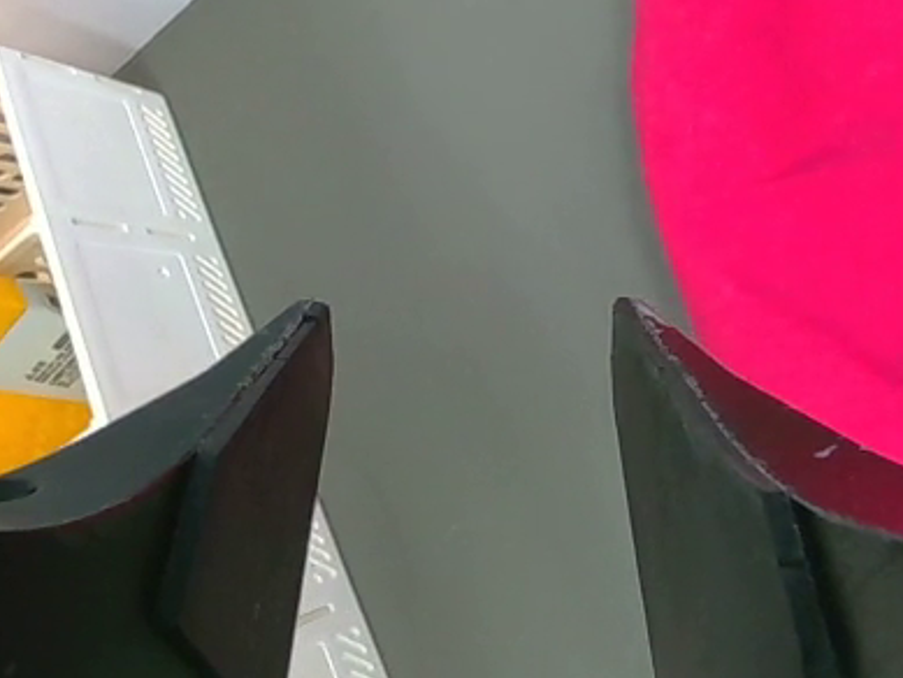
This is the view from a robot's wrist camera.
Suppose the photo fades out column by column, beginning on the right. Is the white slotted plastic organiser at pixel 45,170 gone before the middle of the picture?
no
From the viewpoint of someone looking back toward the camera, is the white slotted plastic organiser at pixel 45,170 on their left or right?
right
